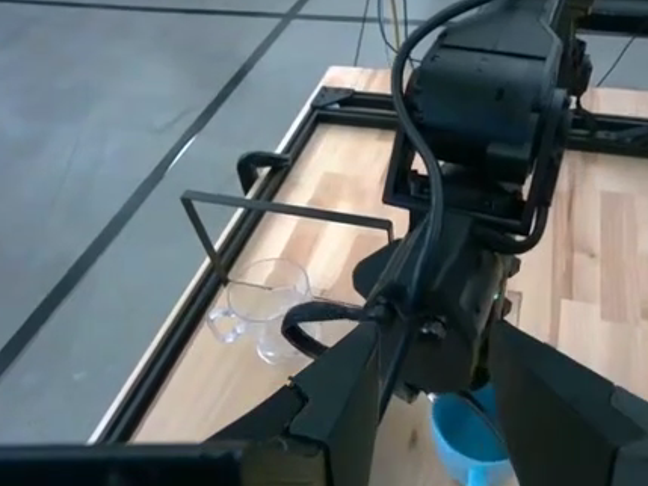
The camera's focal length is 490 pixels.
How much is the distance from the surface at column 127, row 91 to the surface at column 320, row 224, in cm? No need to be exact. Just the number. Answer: 277
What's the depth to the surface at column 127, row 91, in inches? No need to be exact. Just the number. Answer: 121
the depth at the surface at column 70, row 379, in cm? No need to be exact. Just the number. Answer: 169
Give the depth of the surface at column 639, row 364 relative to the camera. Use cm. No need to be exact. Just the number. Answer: 47
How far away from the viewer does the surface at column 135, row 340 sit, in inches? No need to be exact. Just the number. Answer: 70
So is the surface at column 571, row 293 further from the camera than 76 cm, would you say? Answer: No.
